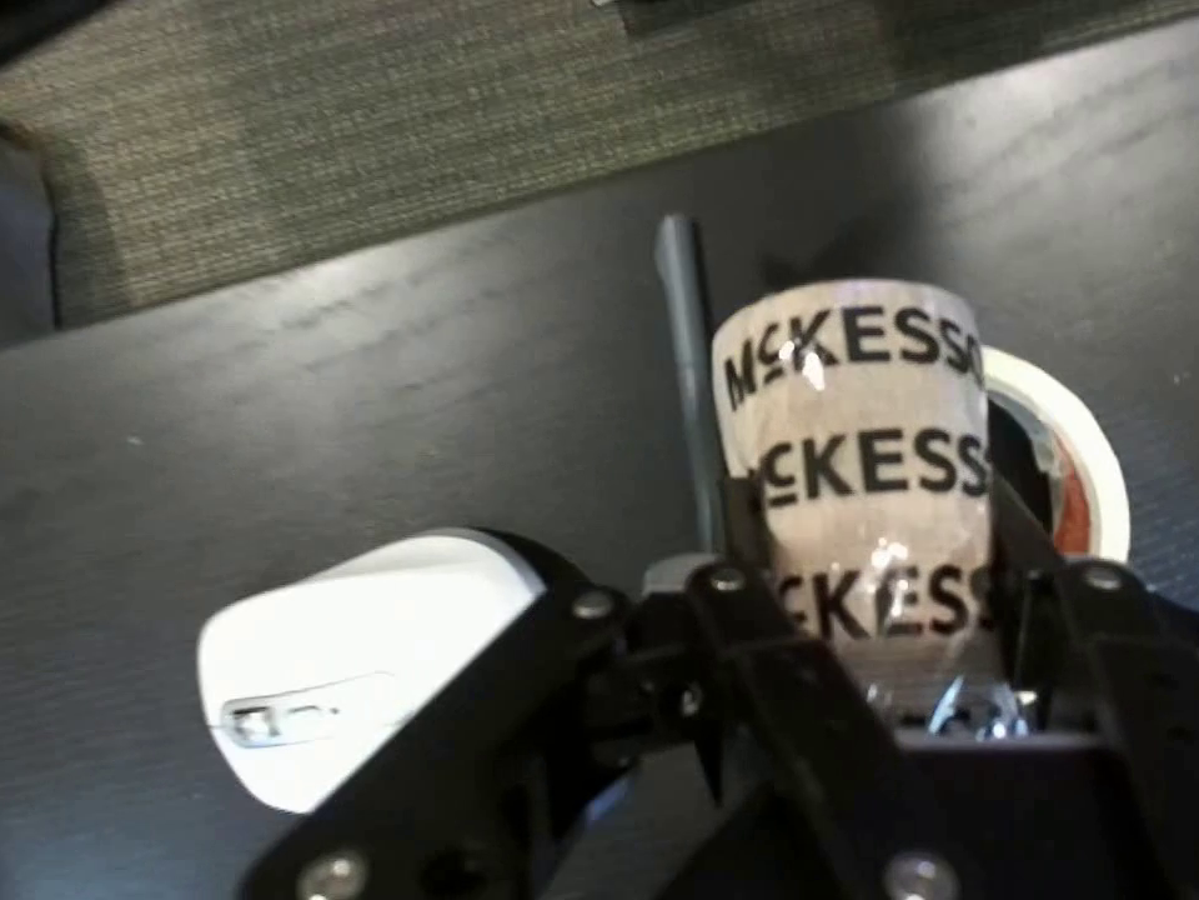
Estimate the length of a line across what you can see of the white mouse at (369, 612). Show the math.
Physical span ≈ 7.5 cm
Opposite edges: (221, 752), (453, 535)
Span in the image = √((453 - 221)² + (752 - 535)²) = 318 px
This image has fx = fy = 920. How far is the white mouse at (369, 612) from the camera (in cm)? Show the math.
Distance = focal length · physical span / span in the image = 920 · 7.5 / 318 = 21.7 cm
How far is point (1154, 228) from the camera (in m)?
0.24
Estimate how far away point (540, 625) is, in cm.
11.5
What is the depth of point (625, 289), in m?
0.24
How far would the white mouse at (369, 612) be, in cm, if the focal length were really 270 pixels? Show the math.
Distance = focal length · physical span / span in the image = 270 · 7.5 / 318 = 6.4 cm
